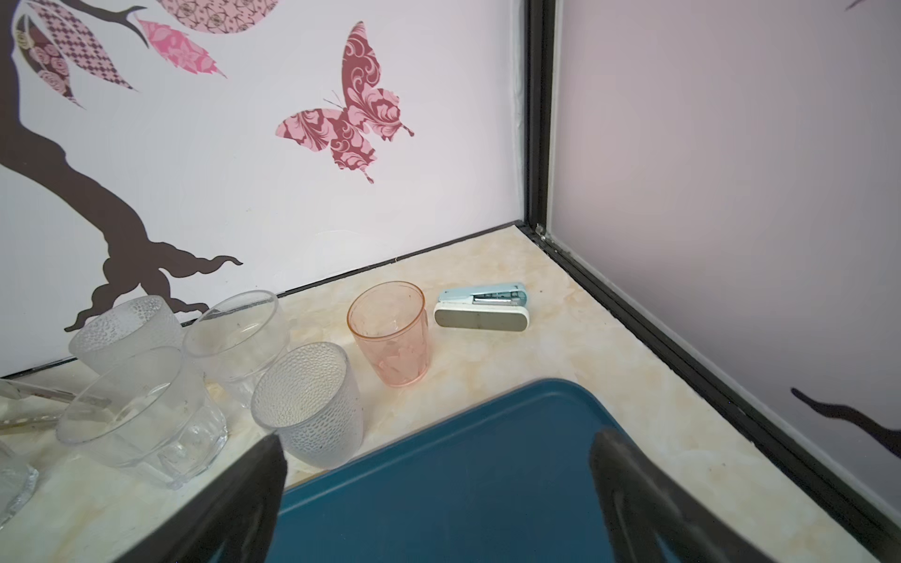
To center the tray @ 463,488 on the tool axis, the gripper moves two centimetres right and sixteen centimetres down.
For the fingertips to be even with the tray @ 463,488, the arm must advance eight centimetres.
